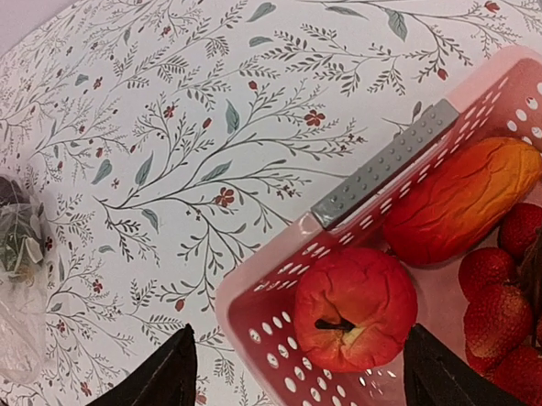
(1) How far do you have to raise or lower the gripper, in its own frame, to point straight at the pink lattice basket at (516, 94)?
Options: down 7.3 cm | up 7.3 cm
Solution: up 7.3 cm
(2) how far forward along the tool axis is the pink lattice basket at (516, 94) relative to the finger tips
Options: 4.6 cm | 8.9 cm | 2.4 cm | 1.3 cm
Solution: 8.9 cm
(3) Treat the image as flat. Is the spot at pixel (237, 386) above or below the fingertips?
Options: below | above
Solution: below
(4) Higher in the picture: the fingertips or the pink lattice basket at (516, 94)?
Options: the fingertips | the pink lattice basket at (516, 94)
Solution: the pink lattice basket at (516, 94)
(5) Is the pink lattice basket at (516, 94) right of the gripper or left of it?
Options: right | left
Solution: right
